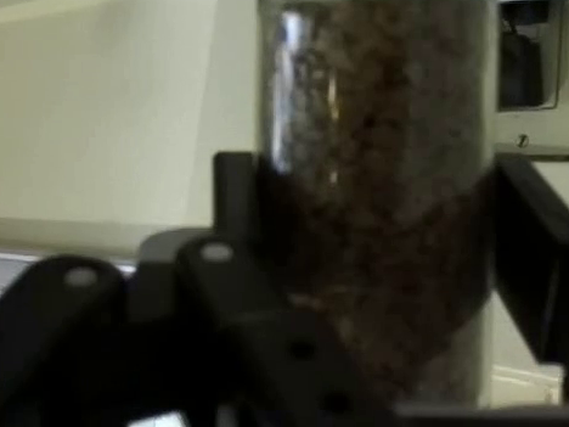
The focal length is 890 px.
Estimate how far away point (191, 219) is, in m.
0.568
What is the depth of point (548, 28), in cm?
42.9
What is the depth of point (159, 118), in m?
0.809
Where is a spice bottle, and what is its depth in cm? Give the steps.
Location: (381, 97)
Edge pixels: (262, 180), (486, 187)
Apparent span = √((486 - 262)² + (187 - 180)²) = 224 px
Actual span ≈ 3.8 cm
Distance from the camera = focal length × actual span / apparent span = 890 × 3.8 / 224 = 15.1 cm
